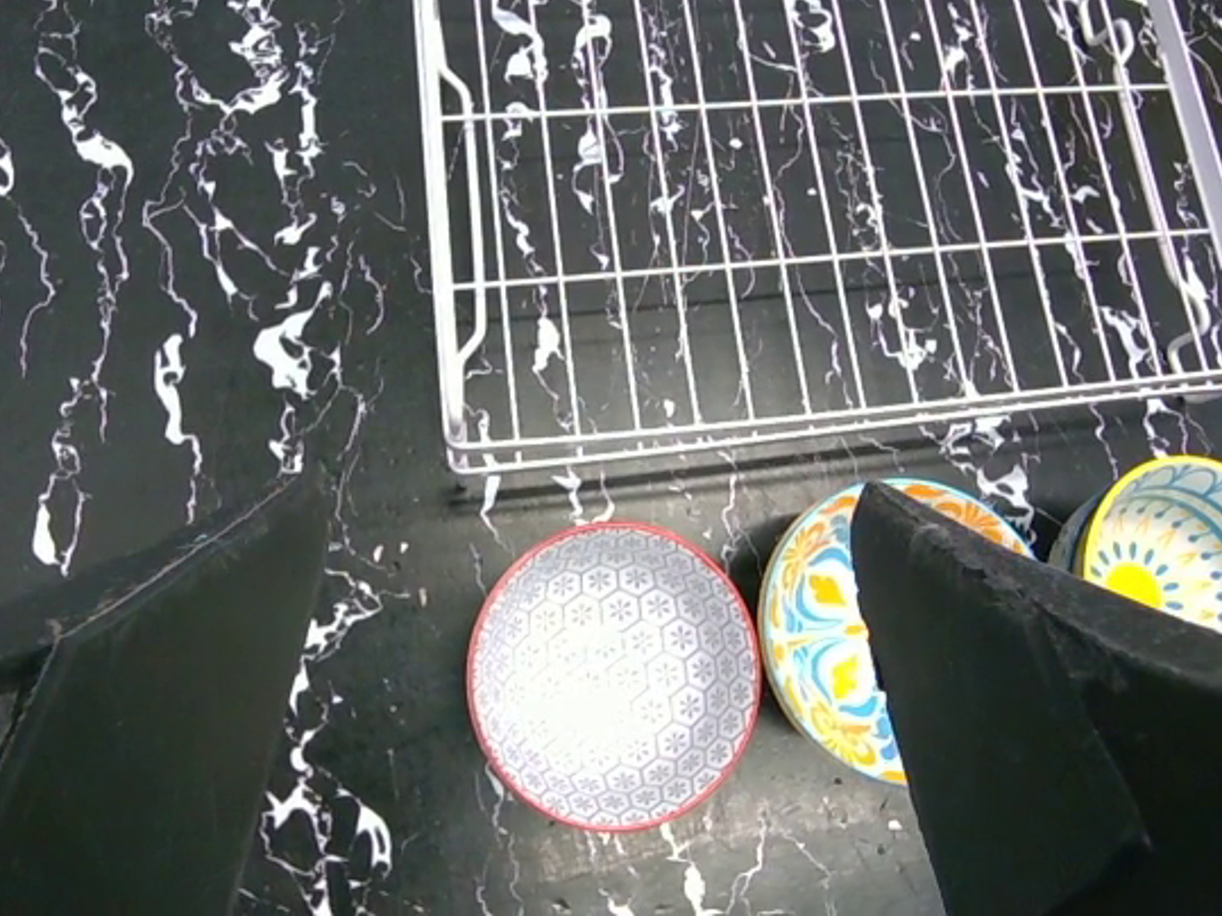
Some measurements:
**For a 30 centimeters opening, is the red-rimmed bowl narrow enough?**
Yes.

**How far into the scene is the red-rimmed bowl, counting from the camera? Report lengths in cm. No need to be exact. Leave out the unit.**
38

